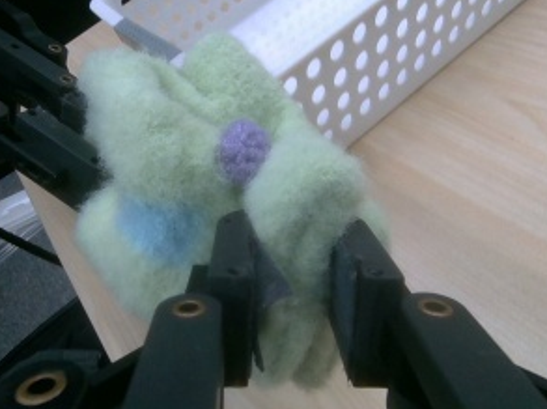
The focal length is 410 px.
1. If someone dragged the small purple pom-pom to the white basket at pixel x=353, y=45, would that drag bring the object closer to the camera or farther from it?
Farther.
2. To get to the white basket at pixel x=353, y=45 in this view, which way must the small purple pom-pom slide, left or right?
Right.
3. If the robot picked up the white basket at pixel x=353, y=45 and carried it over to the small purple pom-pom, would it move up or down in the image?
Down.
